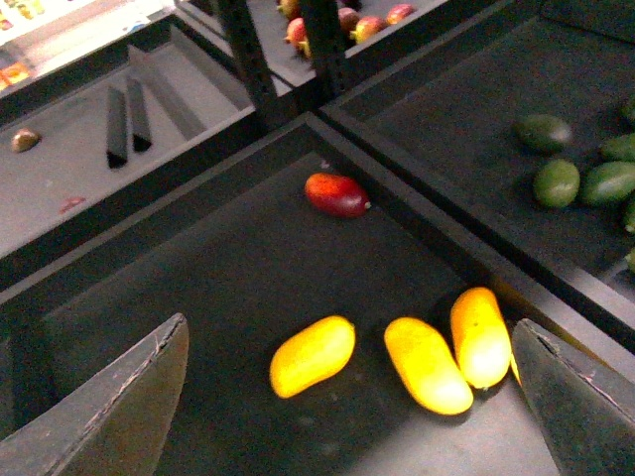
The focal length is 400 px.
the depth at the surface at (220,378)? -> ~53.3 centimetres
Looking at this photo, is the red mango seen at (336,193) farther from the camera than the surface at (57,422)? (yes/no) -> yes
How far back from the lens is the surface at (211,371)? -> ~54.2 centimetres
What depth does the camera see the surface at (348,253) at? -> ~61.3 centimetres
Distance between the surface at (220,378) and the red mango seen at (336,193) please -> ~32.4 centimetres
